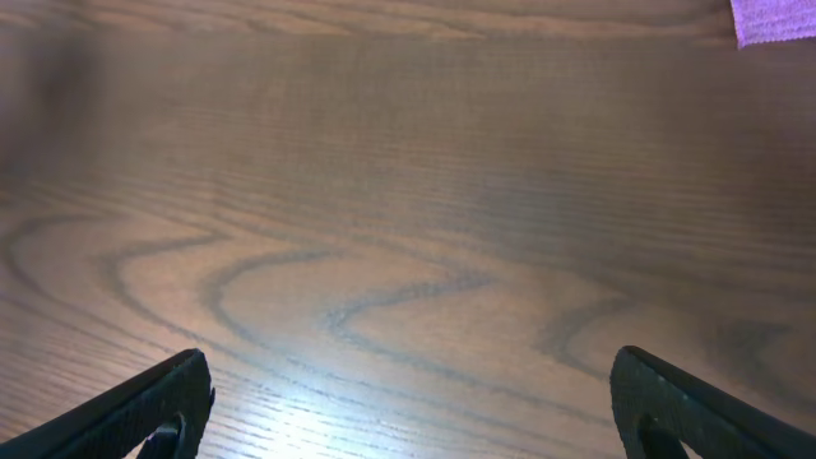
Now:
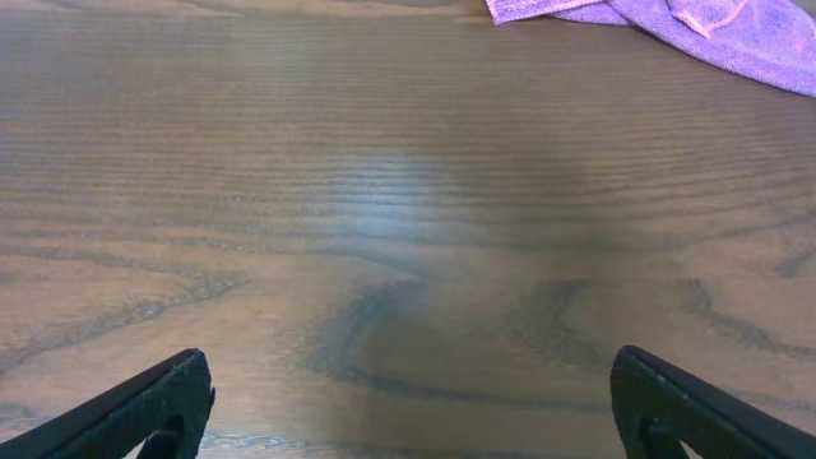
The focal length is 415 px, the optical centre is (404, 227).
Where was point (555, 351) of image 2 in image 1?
[742, 381]
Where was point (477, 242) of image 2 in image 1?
[684, 277]
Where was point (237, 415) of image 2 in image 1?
[487, 374]
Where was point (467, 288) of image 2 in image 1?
[669, 315]
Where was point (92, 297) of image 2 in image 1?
[389, 276]
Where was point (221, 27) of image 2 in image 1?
[467, 49]
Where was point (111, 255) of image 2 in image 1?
[398, 247]
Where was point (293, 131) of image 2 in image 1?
[529, 157]
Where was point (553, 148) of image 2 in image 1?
[779, 194]
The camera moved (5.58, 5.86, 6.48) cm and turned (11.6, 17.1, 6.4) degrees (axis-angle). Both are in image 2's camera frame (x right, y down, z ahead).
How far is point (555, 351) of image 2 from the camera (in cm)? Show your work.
Match in image 1: (742, 381)
Lens distortion: small
With the camera's turn undone = (742, 381) rotated by (-11.6, -17.1, -6.4) degrees = (607, 417)
Disparity in y = 417 - 351 = 66 px
Pixels from centre = 417 - 227 = 190 px
Depth = (focal length * move down - pixels from centre * move ahead) / disparity = (415 * 5.86 - 190 * 6.48) / 66 = (2431.9 - 1231.2) / 66 = 1200.7 / 66 = 18.2 cm
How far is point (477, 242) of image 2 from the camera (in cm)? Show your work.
Match in image 1: (684, 277)
Lens distortion: small
With the camera's turn undone = (684, 277) rotated by (-11.6, -17.1, -6.4) degrees = (544, 330)
Disparity in y = 330 - 242 = 88 px
Pixels from centre = 330 - 227 = 103 px
Depth = (focal length * move down - pixels from centre * move ahead) / disparity = (415 * 5.86 - 103 * 6.48) / 88 = (2431.9 - 667.44) / 88 = 1764.46 / 88 = 20.1 cm
